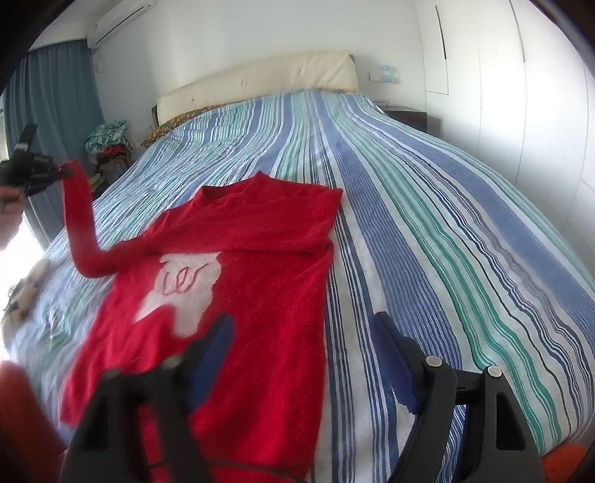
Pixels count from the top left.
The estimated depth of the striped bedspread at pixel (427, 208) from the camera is 29.6 cm.
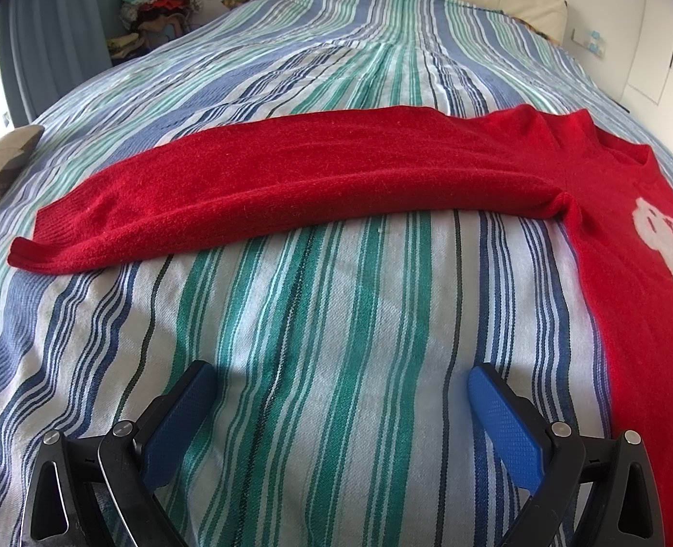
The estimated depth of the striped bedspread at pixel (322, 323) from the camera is 9.6 cm.
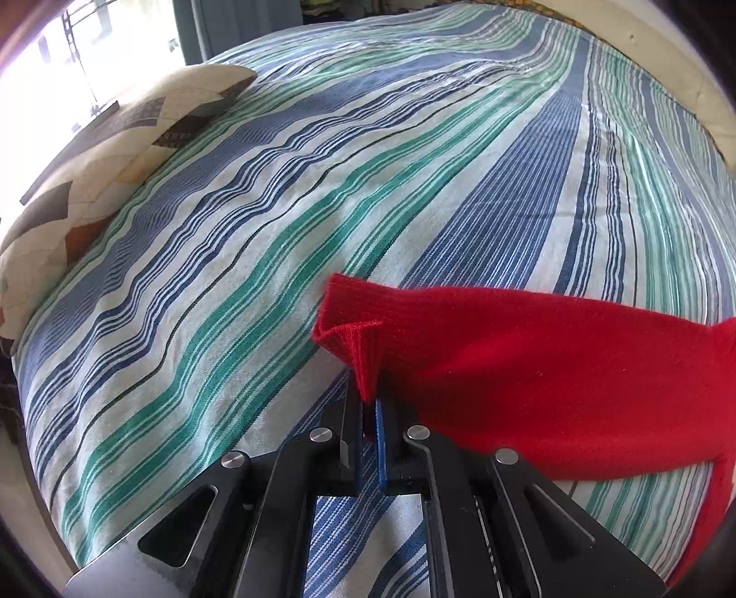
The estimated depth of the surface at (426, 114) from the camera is 20.7 cm.
